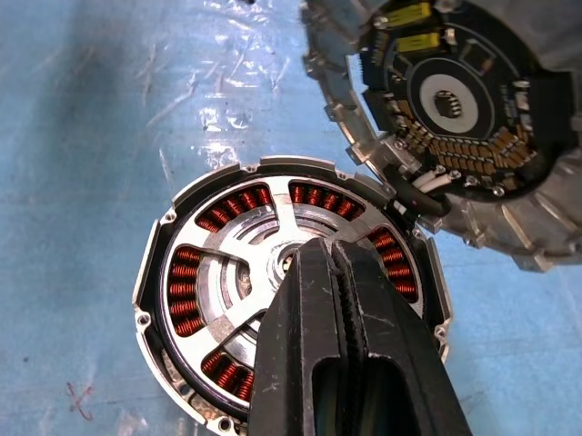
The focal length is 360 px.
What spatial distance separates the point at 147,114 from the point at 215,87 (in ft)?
0.144

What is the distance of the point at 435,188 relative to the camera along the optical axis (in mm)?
106

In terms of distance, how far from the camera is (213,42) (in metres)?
0.241

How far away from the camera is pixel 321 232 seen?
0.389 ft

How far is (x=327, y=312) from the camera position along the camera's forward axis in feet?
0.215

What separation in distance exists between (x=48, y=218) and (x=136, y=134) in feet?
0.197

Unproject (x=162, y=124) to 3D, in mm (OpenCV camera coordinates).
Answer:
(-66, -50, 191)

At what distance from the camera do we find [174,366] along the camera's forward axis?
3.65 inches

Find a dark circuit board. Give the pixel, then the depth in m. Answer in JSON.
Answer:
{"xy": [455, 100], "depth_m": 0.082}

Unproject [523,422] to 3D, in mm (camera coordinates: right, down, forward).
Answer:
(82, 71, 124)

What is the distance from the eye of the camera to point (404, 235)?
12.0 cm

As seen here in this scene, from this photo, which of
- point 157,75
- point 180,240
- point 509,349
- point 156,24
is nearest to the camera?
point 180,240

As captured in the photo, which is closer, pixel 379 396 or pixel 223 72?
pixel 379 396

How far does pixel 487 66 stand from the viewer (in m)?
0.070

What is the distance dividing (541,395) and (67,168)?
0.712ft

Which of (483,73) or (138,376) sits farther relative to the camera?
(138,376)

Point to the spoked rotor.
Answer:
(273, 282)

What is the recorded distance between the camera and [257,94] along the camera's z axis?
213mm
